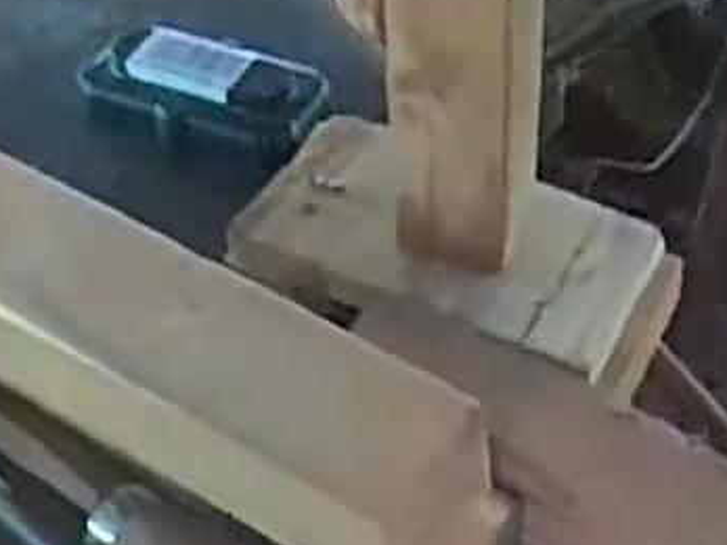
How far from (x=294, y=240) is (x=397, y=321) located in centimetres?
5.3

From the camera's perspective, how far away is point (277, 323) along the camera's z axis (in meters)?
0.359

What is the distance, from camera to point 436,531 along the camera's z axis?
0.341m

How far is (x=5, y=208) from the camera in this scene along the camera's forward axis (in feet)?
1.278

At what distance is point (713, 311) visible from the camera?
1162 millimetres

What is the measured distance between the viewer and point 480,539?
360 millimetres

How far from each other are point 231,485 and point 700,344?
89.7 cm

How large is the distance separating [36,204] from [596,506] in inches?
7.23

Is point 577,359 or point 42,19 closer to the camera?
point 577,359

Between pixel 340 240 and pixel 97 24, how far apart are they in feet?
0.670

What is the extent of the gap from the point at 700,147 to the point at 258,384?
857 mm

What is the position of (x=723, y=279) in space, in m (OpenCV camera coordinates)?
(0.322, 0.007, 1.153)

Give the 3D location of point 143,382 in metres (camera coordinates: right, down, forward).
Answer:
(-0.058, 0.029, 0.347)

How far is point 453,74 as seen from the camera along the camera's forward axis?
0.371 metres

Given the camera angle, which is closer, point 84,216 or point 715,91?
point 84,216

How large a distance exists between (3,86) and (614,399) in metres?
0.309

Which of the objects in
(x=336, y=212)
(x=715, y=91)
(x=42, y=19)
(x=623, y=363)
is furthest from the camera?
(x=715, y=91)

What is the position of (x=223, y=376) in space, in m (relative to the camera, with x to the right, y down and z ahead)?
(-0.037, 0.027, 0.348)

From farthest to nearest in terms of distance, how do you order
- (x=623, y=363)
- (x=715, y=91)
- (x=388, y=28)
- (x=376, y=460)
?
(x=715, y=91) > (x=623, y=363) > (x=388, y=28) > (x=376, y=460)

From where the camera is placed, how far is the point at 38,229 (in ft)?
1.253

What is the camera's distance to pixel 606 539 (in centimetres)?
36.1

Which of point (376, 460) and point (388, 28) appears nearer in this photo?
point (376, 460)

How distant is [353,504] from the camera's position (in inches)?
12.54
